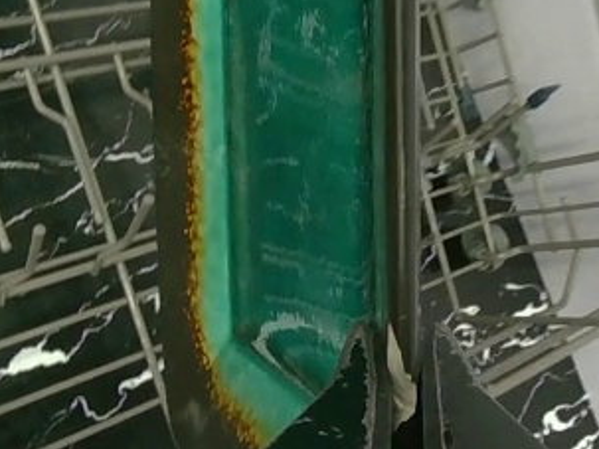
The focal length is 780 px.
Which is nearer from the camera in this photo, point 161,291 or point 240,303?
point 240,303

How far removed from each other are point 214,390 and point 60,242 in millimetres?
200

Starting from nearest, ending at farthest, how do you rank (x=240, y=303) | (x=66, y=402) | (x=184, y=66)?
(x=240, y=303) < (x=184, y=66) < (x=66, y=402)

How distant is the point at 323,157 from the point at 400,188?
5.7cm

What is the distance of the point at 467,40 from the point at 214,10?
29.3 centimetres

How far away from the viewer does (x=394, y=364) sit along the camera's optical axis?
0.116m

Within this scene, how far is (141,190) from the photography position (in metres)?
0.448

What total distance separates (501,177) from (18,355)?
0.310 meters

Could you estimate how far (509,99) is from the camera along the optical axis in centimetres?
48.8

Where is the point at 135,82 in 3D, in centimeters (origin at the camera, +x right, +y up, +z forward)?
(-9.0, 7.9, 45.1)

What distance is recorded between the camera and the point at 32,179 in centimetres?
42.4

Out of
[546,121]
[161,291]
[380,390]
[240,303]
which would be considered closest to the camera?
[380,390]

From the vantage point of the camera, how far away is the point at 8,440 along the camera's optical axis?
408 millimetres

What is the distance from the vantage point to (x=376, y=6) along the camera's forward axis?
0.114 m

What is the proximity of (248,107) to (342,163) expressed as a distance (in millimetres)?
73

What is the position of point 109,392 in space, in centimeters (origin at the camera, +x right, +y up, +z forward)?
(-10.0, -9.0, 43.2)

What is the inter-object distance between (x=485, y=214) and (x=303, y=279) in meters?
0.367

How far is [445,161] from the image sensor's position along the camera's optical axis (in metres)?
0.523

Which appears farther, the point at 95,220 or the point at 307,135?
the point at 95,220

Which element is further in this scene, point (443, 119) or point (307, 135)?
point (443, 119)

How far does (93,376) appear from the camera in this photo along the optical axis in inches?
16.87

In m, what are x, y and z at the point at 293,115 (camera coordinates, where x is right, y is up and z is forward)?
(-0.001, 0.026, 0.188)

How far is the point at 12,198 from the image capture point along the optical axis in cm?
41.9
